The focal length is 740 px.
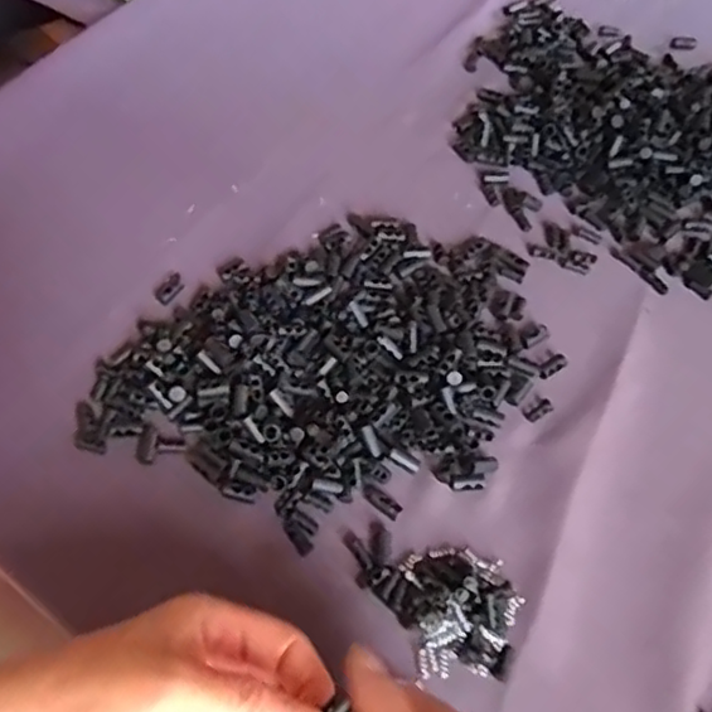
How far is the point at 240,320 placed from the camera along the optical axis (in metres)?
0.441

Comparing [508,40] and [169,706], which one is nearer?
[169,706]

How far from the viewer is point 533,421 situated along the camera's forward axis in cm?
43.8

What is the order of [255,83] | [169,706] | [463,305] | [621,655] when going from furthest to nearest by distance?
[255,83] → [463,305] → [621,655] → [169,706]

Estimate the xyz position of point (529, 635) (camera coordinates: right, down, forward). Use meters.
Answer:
(0.086, 0.139, 0.377)

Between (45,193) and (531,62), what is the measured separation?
38.8cm

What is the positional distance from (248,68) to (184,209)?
0.488 ft

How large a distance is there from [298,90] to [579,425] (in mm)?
332

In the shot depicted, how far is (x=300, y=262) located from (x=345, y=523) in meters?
0.170

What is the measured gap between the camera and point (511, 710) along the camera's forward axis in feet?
1.187

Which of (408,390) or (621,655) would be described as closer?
(621,655)

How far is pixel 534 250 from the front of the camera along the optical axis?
1.650 feet

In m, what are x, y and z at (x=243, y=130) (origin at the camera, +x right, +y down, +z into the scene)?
(-0.084, -0.168, 0.542)

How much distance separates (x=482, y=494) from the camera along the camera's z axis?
0.414 m

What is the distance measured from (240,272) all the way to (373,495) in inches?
6.61

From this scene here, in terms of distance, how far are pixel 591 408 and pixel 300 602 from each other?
0.203m

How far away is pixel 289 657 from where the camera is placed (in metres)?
0.305

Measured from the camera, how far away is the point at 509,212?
0.523 meters

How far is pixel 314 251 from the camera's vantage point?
48.9 cm

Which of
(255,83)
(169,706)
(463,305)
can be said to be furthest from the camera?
(255,83)

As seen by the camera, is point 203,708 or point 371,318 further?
point 371,318

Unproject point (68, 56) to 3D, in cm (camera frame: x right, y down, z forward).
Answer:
(-22.2, -23.2, 55.3)

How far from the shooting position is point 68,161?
1.653 ft
